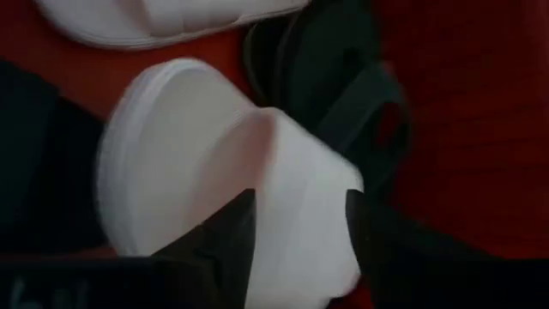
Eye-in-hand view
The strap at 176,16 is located one hundred eighty-three millimetres from the end effector's fingertips.
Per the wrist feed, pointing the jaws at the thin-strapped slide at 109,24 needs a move up.
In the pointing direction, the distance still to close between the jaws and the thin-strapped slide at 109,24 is one hundred twenty-six millimetres.
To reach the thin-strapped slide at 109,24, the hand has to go left.
